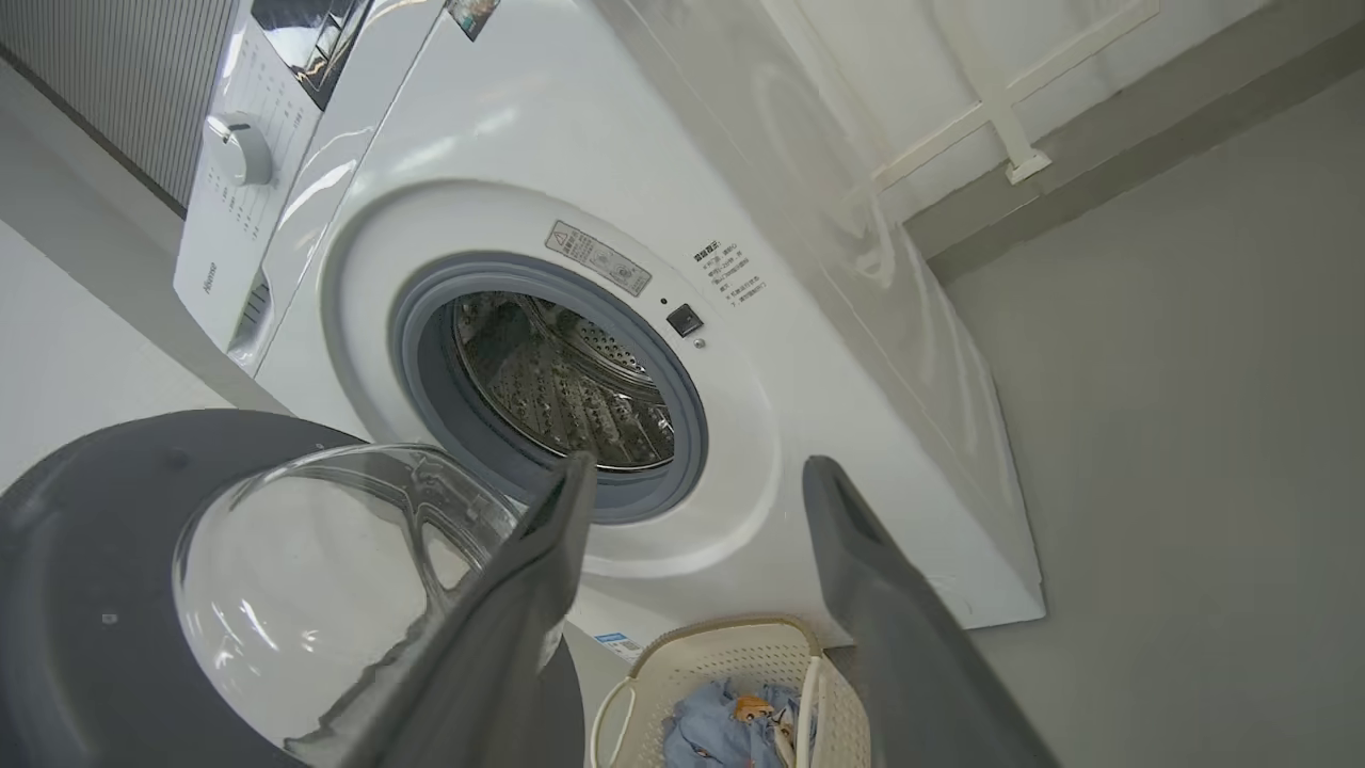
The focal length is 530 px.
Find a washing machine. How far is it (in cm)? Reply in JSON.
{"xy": [542, 252], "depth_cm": 39.0}
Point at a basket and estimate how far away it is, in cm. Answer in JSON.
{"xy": [755, 652], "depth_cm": 61.2}
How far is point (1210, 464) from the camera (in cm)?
49.4
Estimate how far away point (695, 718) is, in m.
0.591
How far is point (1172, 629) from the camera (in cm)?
42.3
